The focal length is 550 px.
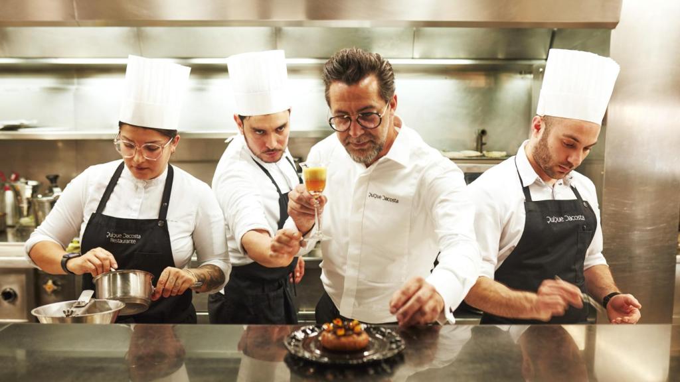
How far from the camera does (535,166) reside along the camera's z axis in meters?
2.40

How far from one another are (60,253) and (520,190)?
6.42ft

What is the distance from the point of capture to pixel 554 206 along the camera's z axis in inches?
92.6

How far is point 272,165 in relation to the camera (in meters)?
2.73

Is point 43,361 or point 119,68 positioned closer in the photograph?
point 43,361

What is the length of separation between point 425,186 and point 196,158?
286 cm

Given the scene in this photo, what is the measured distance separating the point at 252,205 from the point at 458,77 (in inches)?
108

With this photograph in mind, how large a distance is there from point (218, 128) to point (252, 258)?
98.5 inches

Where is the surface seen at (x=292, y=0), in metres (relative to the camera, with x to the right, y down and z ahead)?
(-0.30, -1.21, 3.52)

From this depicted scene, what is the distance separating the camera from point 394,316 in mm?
2180

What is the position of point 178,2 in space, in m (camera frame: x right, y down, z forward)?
(-1.03, -1.20, 3.52)

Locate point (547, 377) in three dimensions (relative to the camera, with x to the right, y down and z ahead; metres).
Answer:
(0.52, 0.47, 1.39)

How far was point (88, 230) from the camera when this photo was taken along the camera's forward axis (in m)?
2.36

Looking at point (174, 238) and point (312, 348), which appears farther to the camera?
point (174, 238)

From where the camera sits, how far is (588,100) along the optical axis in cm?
240

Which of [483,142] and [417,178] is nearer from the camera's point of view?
[417,178]

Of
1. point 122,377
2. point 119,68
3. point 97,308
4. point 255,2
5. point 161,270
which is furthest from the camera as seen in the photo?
point 119,68

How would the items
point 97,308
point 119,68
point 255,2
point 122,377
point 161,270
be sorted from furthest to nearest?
point 119,68, point 255,2, point 161,270, point 97,308, point 122,377

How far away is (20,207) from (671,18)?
4879 mm

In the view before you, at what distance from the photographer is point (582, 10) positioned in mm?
3520

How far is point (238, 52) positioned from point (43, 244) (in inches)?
95.0

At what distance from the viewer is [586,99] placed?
2.40m

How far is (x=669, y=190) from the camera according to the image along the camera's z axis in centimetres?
358
